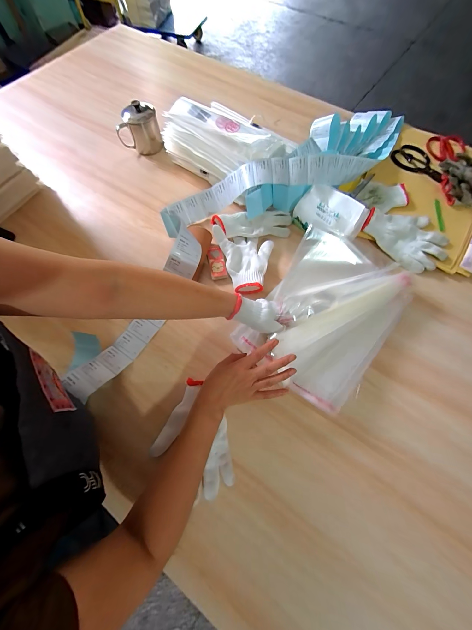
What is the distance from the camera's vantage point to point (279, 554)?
0.366 meters

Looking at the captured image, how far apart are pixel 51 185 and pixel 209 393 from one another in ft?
2.404

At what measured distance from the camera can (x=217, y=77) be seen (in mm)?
885

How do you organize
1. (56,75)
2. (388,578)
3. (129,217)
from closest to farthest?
(388,578), (129,217), (56,75)

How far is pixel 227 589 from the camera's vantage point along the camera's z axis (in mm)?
354

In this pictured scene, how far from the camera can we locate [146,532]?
0.286 metres

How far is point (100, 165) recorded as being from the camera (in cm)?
72.3

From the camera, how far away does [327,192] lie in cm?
55.8

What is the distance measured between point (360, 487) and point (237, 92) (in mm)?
1186

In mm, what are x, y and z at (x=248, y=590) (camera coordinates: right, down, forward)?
(18, 414, 353)

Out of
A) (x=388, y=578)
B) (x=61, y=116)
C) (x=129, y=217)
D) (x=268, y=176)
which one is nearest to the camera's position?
(x=388, y=578)

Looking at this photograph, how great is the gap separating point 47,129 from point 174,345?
86.1cm

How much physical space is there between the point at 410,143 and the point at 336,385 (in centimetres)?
74.2

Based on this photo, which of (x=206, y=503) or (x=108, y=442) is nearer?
(x=206, y=503)

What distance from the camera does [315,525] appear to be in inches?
14.94

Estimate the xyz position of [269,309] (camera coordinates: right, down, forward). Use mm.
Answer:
(61, -9, 437)

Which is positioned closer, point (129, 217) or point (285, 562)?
point (285, 562)

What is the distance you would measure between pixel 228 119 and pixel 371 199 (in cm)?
40.9

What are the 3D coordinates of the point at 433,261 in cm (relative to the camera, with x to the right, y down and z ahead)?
(44.7, -11.9, 54.2)

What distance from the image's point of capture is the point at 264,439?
16.91 inches

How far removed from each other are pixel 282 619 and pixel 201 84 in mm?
1377

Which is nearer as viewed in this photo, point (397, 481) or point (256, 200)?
point (397, 481)

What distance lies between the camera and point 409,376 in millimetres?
466
